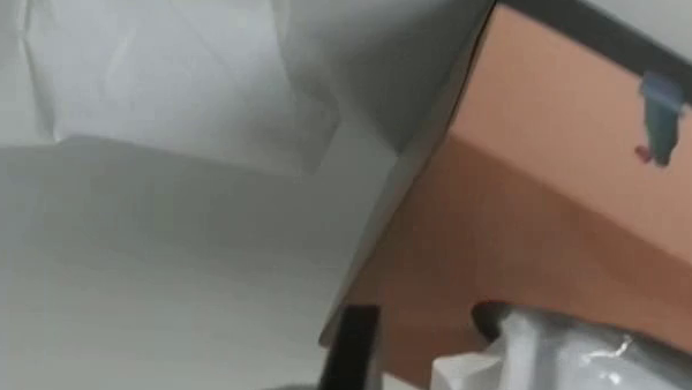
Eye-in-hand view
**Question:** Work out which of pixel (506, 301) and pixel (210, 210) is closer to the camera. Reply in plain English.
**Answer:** Pixel (506, 301) is closer.

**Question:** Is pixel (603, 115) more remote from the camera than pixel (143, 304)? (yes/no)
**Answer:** no

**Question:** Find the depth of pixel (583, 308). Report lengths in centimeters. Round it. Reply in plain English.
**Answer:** 26 cm.

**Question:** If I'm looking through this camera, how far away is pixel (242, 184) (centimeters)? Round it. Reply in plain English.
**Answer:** The depth is 45 cm.

